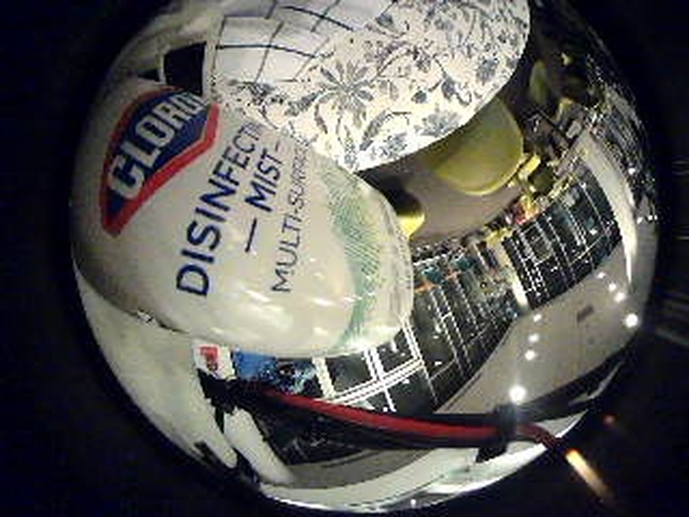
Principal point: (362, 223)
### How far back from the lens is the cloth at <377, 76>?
Approx. 22.4 cm.

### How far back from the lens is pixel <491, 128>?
Approx. 53.4 cm.

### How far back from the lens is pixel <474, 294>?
Approx. 393.1 cm.

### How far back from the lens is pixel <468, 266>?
Approx. 399.9 cm.

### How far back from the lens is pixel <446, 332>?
Approx. 358.3 cm.

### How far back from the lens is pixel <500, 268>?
Approx. 390.3 cm.

